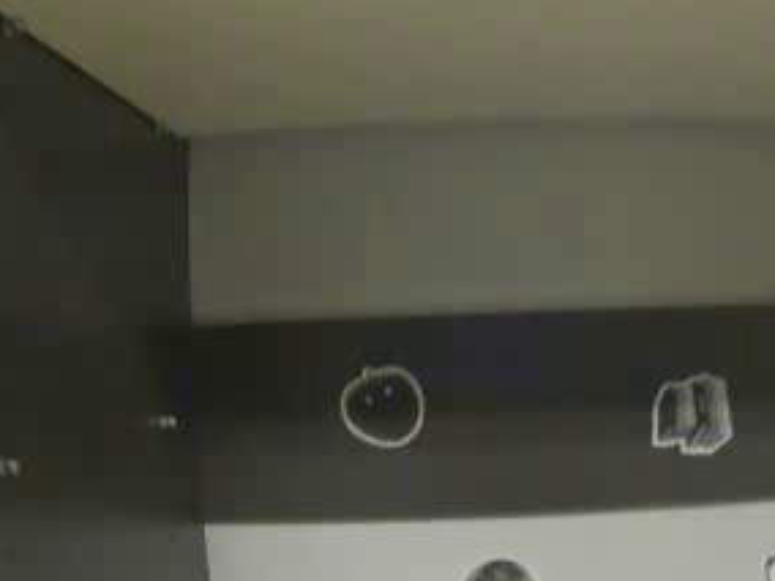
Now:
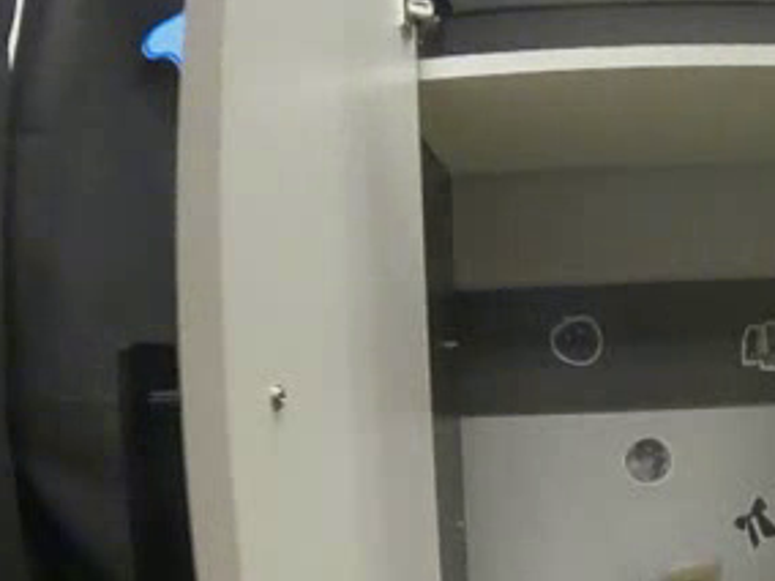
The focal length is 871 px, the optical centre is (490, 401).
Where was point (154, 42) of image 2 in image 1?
out of view
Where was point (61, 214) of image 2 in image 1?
out of view
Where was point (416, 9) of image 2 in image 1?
out of view
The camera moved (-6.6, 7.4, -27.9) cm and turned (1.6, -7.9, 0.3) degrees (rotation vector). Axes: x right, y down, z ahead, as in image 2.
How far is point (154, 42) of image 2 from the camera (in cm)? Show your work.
Same point in image 1: out of view, so can't triangulate
Depth ≈ 99.5 cm
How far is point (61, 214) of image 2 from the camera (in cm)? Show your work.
Same point in image 1: out of view, so can't triangulate
Depth ≈ 99.6 cm
